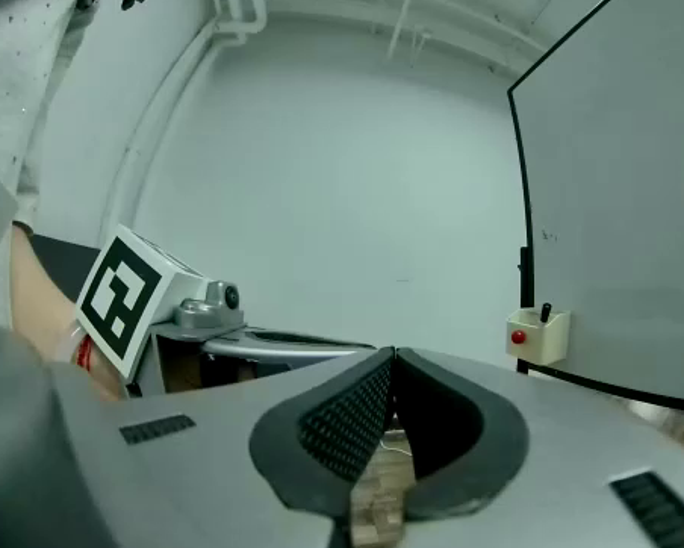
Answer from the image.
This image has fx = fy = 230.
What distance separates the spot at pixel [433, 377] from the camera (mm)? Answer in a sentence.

The estimated depth of the spot at pixel [433, 377] from the camera is 78 millimetres.

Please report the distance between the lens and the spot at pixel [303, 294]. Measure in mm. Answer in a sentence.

The spot at pixel [303, 294] appears at a camera distance of 1616 millimetres.

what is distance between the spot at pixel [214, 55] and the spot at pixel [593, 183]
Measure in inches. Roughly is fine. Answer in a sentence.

The estimated distance from the spot at pixel [593, 183] to the spot at pixel [214, 55] is 116 inches.

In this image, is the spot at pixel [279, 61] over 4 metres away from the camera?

no

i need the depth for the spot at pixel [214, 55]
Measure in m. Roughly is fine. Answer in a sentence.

Seen from the camera, the spot at pixel [214, 55] lies at a depth of 1.54 metres.

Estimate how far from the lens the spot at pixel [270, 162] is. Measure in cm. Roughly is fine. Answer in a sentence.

The spot at pixel [270, 162] appears at a camera distance of 159 centimetres.

